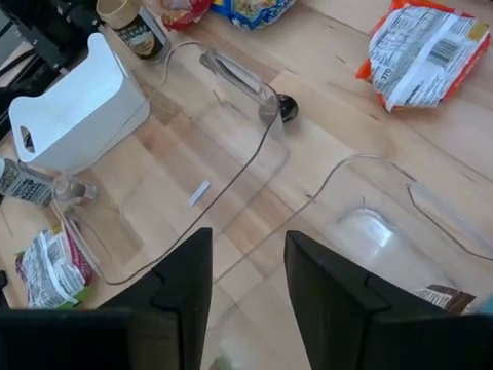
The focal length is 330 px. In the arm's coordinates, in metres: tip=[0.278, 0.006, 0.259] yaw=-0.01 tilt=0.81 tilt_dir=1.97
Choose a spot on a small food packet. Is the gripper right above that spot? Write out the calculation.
Small food packet: at (429, 41)
Spot straight below the gripper: (332, 293)
Offset right in the picture ≈ 0.133 m
Offset up in the picture ≈ 0.247 m
Picture right, in the arm's axes = (cos(yaw), sin(yaw)) = (cos(-0.01), sin(-0.01)) = (1.000, -0.010)
Picture up, in the arm's axes = (-sin(yaw), cos(yaw)) = (0.010, 1.000)
Move = offset right × picture right + offset up × picture up = 0.133 × (1.000, -0.010) + 0.247 × (0.010, 1.000) = (0.135, 0.246) m
New position = tip + move = (0.278, 0.006) + (0.135, 0.246) = (0.413, 0.252) m
Distance to move = √(0.135² + 0.246²) = 0.281 m
Lined up (within 0.02 m)? 0.281 ≥ 0.02, so no
